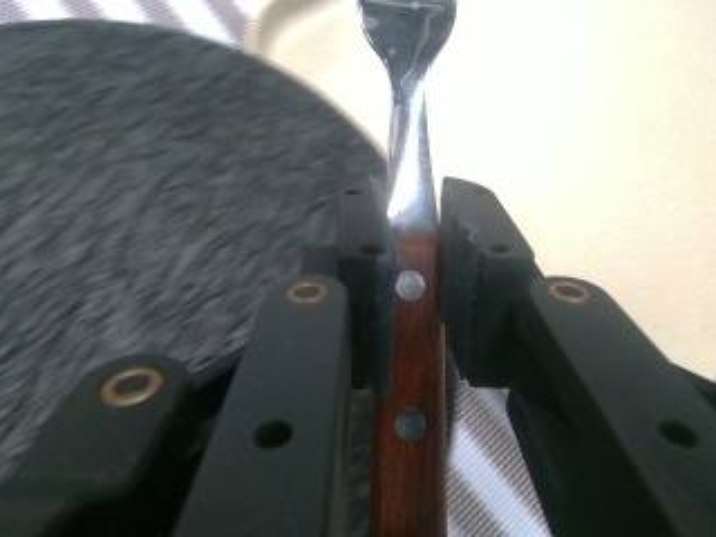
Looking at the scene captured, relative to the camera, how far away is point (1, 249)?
14.3 cm

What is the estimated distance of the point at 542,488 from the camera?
0.238ft

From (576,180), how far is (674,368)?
0.482 ft

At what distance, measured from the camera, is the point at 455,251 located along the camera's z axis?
93 millimetres

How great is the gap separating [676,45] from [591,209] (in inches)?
4.22

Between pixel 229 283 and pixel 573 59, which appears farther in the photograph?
pixel 573 59

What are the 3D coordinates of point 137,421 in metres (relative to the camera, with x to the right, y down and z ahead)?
(-0.026, 0.018, 0.059)

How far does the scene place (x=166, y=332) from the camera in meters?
0.144

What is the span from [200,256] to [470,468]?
11.0 centimetres

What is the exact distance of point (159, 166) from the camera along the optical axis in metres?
0.156

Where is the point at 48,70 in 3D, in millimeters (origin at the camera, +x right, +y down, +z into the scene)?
(-97, -62, 154)

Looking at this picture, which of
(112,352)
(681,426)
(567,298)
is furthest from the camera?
(112,352)

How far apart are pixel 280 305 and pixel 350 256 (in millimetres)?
16

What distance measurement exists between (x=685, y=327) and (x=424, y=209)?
139 millimetres

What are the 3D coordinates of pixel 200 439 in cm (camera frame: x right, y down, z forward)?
(-2.2, 2.4, 6.8)

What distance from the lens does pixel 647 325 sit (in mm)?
177

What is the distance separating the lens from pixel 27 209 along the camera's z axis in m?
0.147

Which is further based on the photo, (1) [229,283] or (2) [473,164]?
(2) [473,164]

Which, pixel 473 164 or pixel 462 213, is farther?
pixel 473 164

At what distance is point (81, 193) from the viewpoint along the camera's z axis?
151mm

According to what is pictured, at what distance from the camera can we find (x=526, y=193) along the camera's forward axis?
18.7 centimetres

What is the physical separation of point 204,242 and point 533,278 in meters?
0.105

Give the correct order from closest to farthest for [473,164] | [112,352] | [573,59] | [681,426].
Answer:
[681,426] → [112,352] → [473,164] → [573,59]
